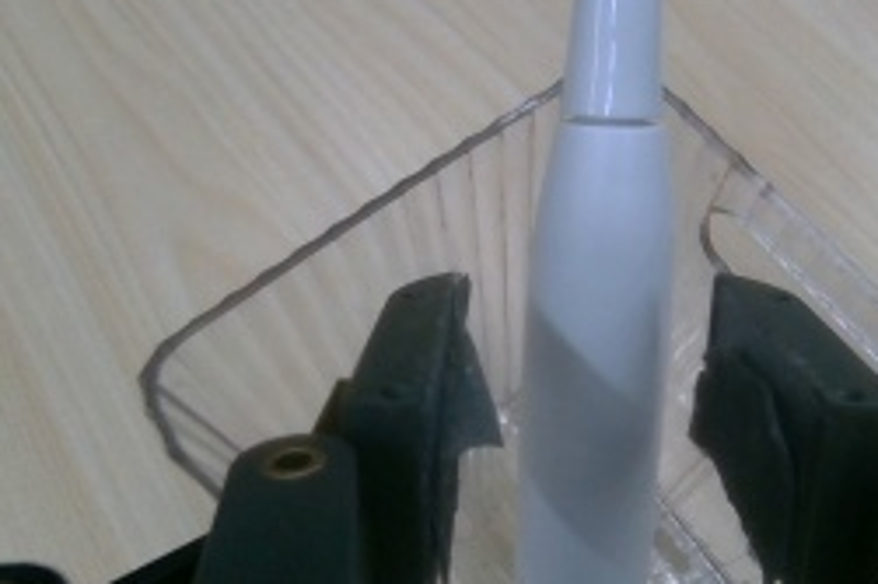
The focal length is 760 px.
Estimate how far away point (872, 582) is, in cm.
7.6
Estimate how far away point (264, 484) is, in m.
0.065
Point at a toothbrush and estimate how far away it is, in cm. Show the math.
Location: (603, 232)
Opposite edges: (533, 278), (669, 287)
Apparent span = √((669 - 533)² + (287 - 278)²) = 136 px
Actual span ≈ 1.7 cm
Distance = focal length · actual span / apparent span = 760 · 1.7 / 136 = 9.5 cm
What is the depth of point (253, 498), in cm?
6.3
